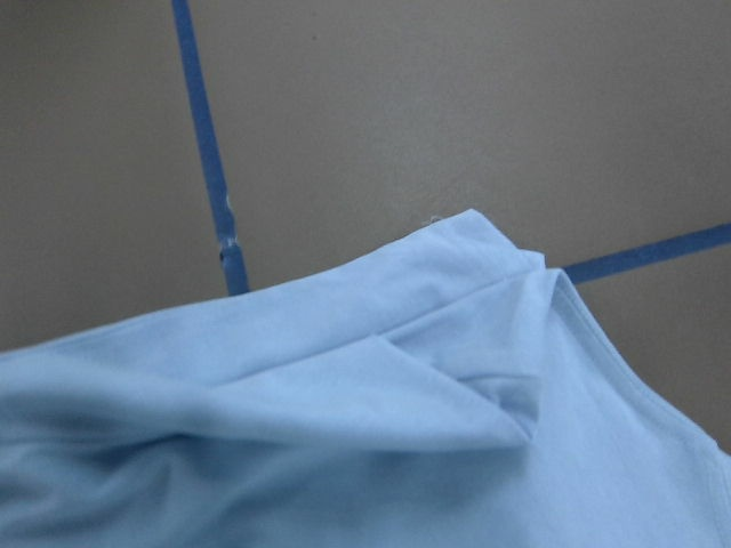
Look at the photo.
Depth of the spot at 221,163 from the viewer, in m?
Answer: 0.276 meters
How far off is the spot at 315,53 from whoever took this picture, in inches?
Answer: 12.2 inches
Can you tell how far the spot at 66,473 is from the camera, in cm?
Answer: 20.4 centimeters
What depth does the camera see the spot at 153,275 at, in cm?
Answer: 24.8 centimeters
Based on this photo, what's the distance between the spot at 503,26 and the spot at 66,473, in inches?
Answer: 12.7 inches
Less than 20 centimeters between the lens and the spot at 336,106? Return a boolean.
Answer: False
